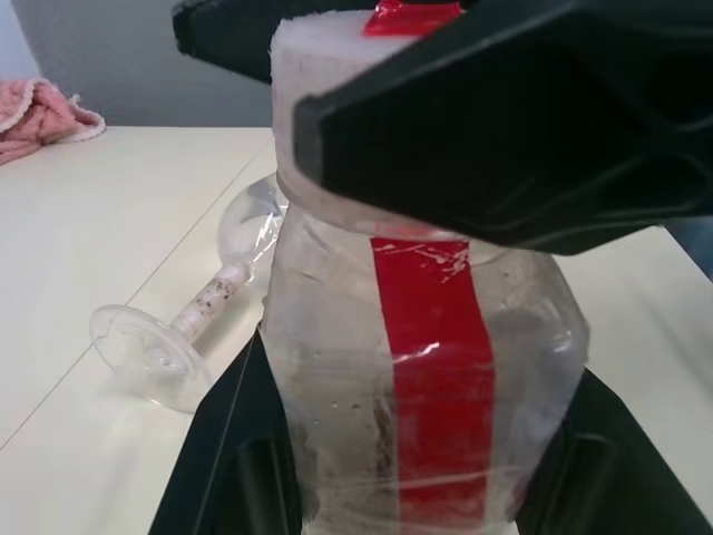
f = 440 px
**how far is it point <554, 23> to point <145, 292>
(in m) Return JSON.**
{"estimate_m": 0.313}

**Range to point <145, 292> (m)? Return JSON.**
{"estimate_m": 0.307}

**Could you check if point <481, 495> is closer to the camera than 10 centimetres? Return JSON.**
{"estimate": true}

